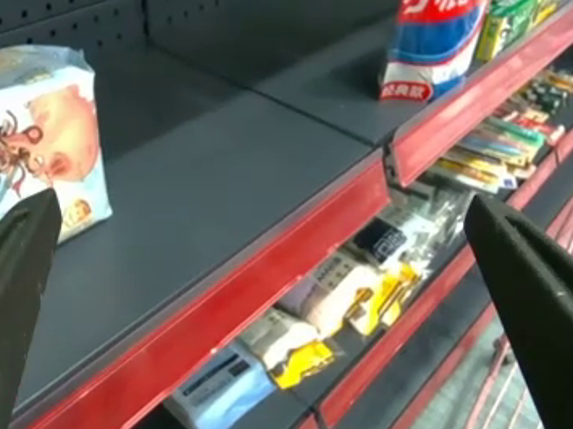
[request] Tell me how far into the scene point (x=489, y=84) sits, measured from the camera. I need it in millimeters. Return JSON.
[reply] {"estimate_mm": 559}
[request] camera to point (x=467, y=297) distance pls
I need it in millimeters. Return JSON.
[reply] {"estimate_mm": 1359}
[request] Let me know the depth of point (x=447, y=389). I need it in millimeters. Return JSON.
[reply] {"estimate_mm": 1298}
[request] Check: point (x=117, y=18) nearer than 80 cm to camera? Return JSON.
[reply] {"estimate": true}
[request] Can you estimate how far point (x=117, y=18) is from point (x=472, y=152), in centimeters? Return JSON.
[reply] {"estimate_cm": 81.8}
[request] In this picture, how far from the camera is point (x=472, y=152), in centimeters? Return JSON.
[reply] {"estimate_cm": 114.7}
